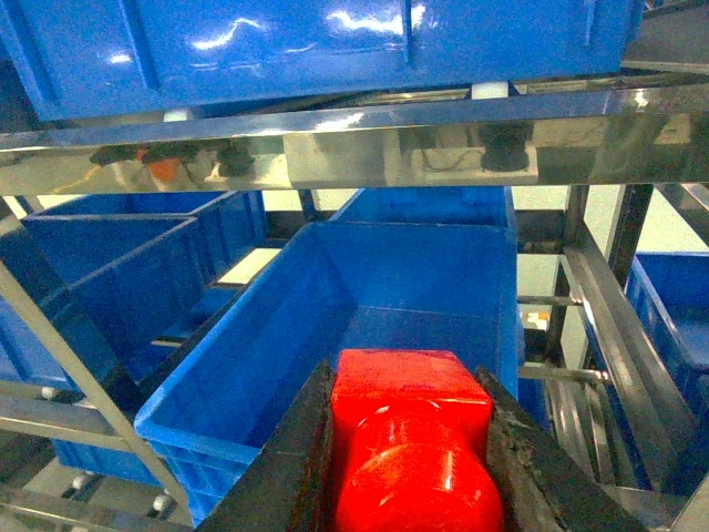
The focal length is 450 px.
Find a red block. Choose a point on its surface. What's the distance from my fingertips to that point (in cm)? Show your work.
Where the fingertips would meet: at (400, 377), depth ≈ 10.1 cm
Red block: at (412, 412), depth ≈ 8.1 cm
Ahead = object depth − fingertip depth = 8.1 − 10.1 = -2.0 cm
Right of the fingertips ≈ 0.0 cm
Down from the fingertips ≈ 0.2 cm
Distance = √(ahead² + right² + down²) = √((-2.0)² + 0.0² + 0.2²) = 2.0 cm
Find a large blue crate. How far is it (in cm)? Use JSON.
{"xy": [350, 285], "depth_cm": 78.1}
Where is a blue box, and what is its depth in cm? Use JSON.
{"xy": [660, 304], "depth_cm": 95.3}
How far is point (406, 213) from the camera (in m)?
1.126
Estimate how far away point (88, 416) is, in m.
0.648
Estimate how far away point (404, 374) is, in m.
0.093
